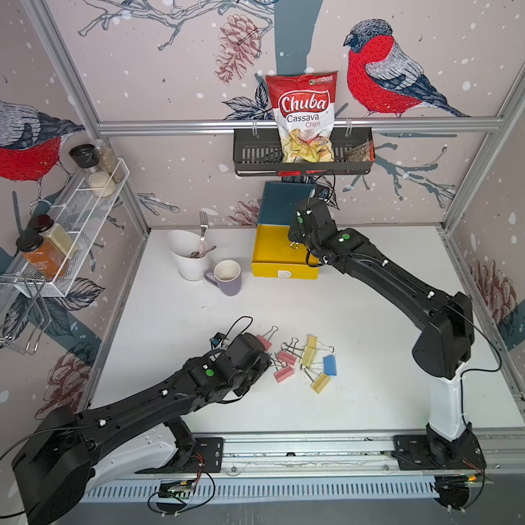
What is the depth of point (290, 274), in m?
0.87
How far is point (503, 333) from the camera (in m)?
0.98
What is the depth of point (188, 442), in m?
0.68
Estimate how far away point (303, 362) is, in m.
0.88
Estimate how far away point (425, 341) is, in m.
0.51
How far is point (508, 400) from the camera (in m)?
0.83
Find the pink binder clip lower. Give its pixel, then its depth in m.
(280, 375), 0.861 m
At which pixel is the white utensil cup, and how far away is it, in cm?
(184, 246), 105.3 cm
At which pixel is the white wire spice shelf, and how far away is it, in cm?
(86, 201), 86.5 cm
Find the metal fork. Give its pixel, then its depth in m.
(203, 217), 1.040 m
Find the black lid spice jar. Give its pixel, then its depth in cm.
(100, 183), 84.2 cm
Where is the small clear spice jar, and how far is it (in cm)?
(110, 164), 87.4 cm
